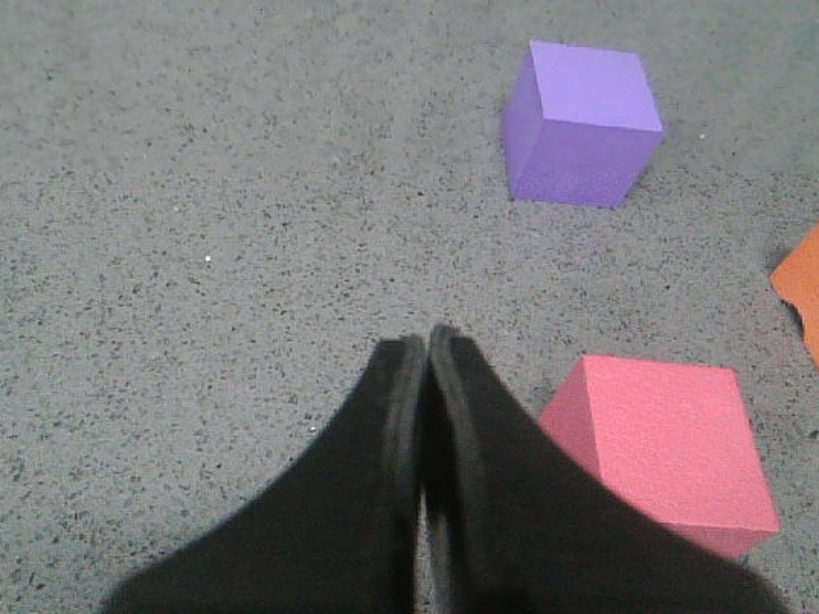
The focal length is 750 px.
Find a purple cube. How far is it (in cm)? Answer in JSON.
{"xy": [583, 127], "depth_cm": 35.8}
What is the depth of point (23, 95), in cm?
38.5
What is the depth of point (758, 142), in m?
0.465
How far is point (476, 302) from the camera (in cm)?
35.0
